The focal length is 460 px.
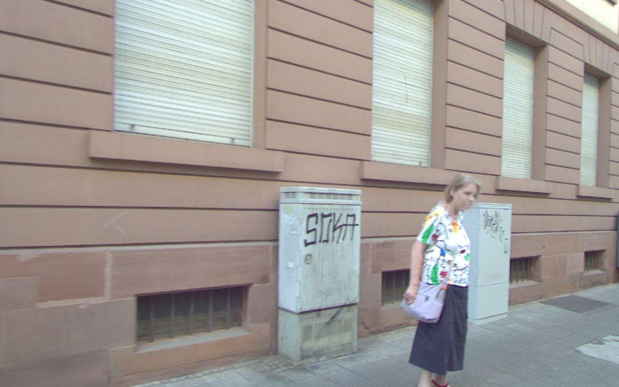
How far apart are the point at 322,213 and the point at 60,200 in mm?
2078

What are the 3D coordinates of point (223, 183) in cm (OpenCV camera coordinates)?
(-74, -8, 395)

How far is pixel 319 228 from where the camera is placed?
404 cm

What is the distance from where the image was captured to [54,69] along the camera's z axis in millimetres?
3205

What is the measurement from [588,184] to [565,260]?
4.96ft

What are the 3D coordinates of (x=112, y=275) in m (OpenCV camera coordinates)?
(-1.45, 0.58, 3.33)

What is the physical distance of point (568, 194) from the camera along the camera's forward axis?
8024 millimetres

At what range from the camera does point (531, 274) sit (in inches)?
292

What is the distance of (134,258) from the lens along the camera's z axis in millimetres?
3455

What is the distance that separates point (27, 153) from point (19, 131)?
14cm

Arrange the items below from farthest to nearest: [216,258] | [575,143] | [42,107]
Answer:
1. [575,143]
2. [216,258]
3. [42,107]

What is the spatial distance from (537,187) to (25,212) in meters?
6.89

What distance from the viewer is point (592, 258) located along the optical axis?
8.85 metres

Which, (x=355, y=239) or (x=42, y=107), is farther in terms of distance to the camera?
(x=355, y=239)

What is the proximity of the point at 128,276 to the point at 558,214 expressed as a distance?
716cm

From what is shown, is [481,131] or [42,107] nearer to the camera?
[42,107]

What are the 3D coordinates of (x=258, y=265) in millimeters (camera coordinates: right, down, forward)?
(-464, 624, 4101)

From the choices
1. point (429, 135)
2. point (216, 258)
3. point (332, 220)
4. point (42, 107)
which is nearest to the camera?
point (42, 107)

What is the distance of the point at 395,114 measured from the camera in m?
5.70

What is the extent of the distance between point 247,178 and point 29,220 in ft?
5.65

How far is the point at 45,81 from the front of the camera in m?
3.18

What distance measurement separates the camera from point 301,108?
4497mm

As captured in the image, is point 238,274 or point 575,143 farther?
point 575,143
